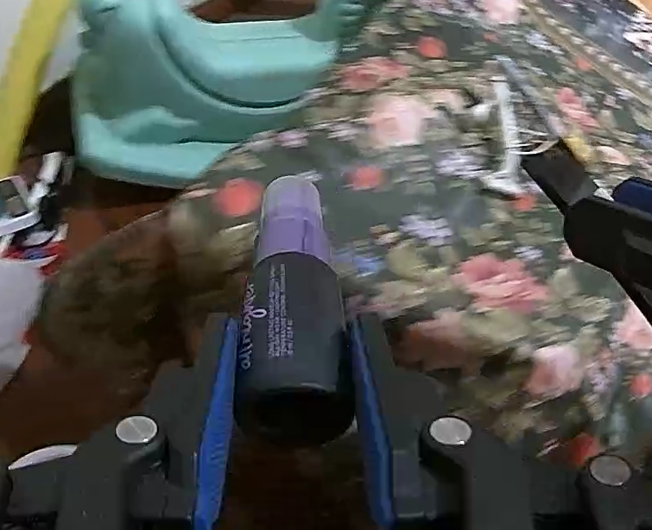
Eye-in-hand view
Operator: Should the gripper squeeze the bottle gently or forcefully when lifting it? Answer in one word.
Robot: Gently
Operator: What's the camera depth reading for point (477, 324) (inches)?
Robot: That's 11.2 inches.
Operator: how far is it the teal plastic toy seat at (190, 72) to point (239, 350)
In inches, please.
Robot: I'd say 27.4 inches.
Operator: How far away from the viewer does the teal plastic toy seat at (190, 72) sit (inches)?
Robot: Estimated at 28.2 inches.
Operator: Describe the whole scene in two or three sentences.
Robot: A gripper with blue-lined jaws is around a dark bottle with a purple top. Behind it is a dark green cloth with pink and red flowers, with some small items lying on it. A teal plastic object stands at the upper left, near a brown surface with some clutter.
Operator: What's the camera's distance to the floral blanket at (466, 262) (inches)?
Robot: Maybe 12.6 inches.
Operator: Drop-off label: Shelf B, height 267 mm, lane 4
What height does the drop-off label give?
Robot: 267 mm
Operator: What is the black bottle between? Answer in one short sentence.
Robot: It is between the two blue-lined jaws of the gripper.
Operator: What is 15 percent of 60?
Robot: It is 9.
